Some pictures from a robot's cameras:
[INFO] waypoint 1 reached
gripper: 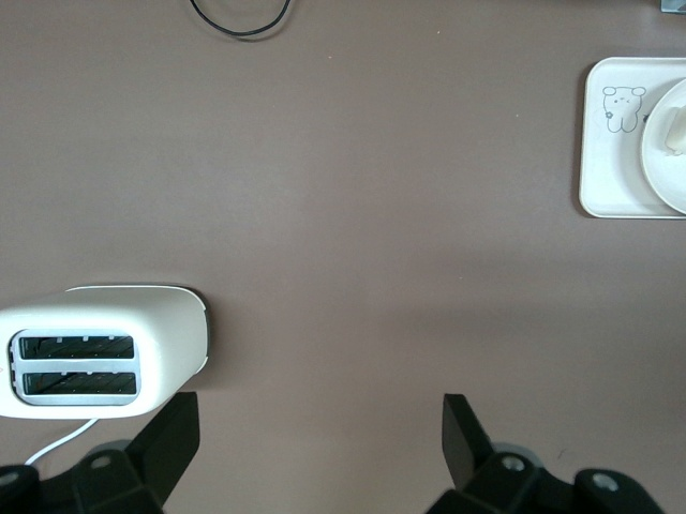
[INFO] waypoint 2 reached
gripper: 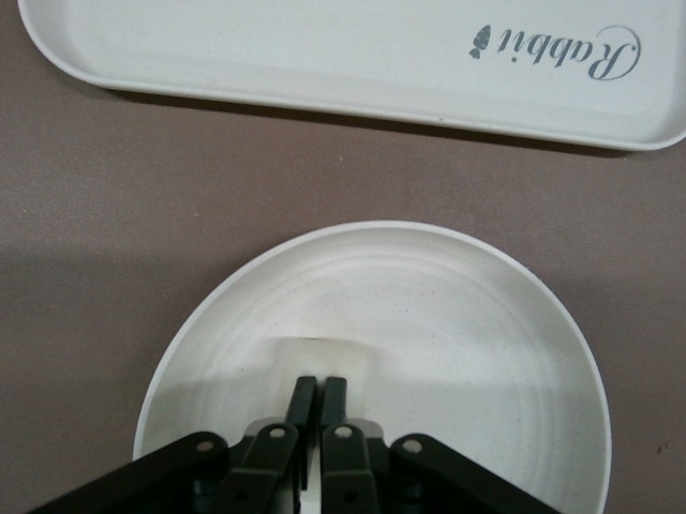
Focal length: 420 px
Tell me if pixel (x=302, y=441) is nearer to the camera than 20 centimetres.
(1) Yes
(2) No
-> 1
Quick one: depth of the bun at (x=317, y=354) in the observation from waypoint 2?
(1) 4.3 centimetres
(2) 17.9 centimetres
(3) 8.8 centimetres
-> 2
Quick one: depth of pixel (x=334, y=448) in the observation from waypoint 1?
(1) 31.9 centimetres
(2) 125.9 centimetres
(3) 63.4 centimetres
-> 3
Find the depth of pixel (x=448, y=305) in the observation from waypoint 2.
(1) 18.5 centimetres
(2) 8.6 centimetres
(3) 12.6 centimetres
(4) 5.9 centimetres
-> 1
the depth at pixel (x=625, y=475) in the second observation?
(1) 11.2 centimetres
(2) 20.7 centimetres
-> 2
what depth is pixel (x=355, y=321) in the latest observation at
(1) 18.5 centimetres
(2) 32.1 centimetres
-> 1
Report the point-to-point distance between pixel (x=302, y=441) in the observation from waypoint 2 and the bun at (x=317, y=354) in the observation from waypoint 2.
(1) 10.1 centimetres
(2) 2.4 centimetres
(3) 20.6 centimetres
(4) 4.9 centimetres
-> 4
